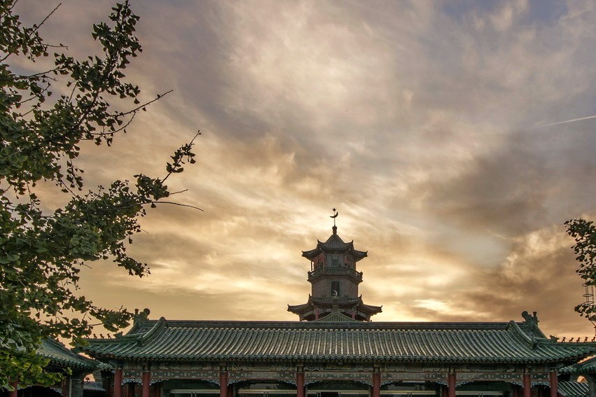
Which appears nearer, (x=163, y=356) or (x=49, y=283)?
(x=49, y=283)

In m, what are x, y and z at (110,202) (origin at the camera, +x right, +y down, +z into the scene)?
(-3.14, 0.07, 10.14)

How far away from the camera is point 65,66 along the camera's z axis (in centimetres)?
994

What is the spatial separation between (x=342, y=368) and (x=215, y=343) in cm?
631

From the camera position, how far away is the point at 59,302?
947 cm

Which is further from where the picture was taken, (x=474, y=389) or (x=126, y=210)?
(x=474, y=389)

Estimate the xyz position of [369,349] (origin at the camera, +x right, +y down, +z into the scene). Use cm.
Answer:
(337, 709, 2720)

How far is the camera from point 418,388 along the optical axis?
2687 centimetres

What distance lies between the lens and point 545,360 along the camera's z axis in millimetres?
24728

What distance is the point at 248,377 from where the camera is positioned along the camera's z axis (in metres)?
26.4

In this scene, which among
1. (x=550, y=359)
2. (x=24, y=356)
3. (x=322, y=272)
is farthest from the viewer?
(x=322, y=272)

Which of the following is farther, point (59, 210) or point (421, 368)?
point (421, 368)

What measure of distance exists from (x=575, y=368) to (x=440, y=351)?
613 cm

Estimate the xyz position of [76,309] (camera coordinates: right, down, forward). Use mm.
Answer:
(-3541, 1800, 9664)

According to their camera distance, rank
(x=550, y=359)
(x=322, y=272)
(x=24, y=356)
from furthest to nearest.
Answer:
(x=322, y=272) → (x=550, y=359) → (x=24, y=356)

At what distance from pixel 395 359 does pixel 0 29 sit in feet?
67.4

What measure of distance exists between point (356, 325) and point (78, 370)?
520 inches

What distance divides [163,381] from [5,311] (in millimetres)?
20029

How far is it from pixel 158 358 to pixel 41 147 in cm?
1803

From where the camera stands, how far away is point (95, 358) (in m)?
27.5

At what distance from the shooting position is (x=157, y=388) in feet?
88.9

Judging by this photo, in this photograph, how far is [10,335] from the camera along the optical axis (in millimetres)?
8672

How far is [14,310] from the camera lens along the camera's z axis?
8.47m
